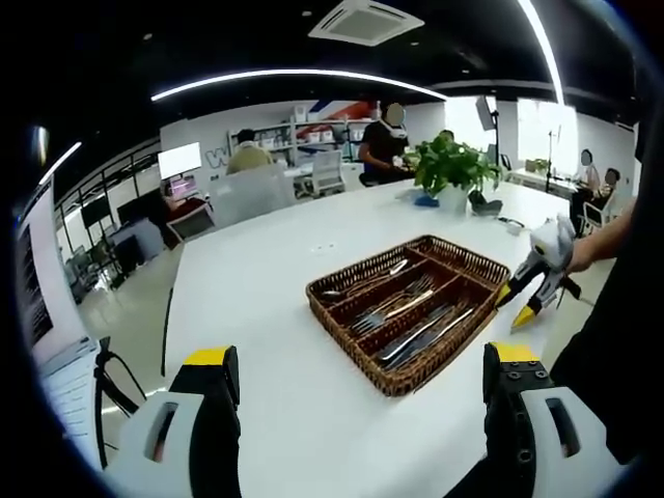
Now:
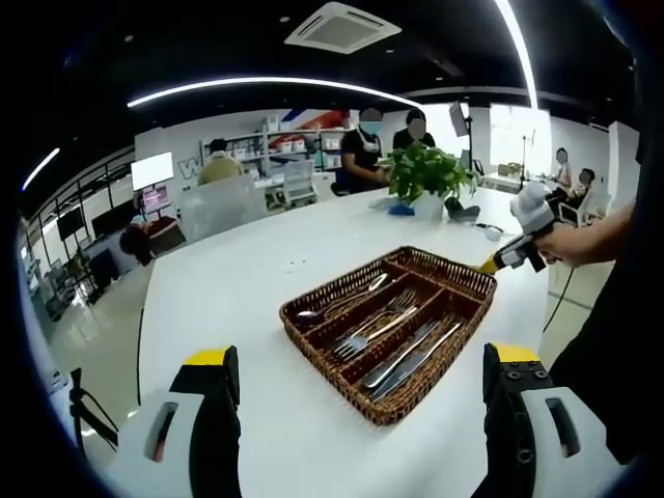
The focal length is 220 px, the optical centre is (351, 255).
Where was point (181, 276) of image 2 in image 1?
[211, 258]
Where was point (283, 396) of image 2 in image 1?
[304, 365]
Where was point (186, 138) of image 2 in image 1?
[213, 129]
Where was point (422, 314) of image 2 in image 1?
[437, 298]
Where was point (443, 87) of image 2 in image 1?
[470, 80]
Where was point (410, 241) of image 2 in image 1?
[432, 230]
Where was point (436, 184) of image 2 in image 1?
[459, 177]
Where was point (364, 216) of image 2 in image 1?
[390, 206]
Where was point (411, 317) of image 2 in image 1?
[426, 300]
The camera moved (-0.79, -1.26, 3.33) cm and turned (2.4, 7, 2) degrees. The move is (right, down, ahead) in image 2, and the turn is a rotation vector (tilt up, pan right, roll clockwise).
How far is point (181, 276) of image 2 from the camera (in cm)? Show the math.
In image 1: (211, 258)
Lens distortion: too large to triangulate
Estimated depth: about 55.1 cm
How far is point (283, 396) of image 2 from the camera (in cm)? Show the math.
In image 1: (304, 365)
Lens distortion: too large to triangulate
Estimated depth: about 24.6 cm
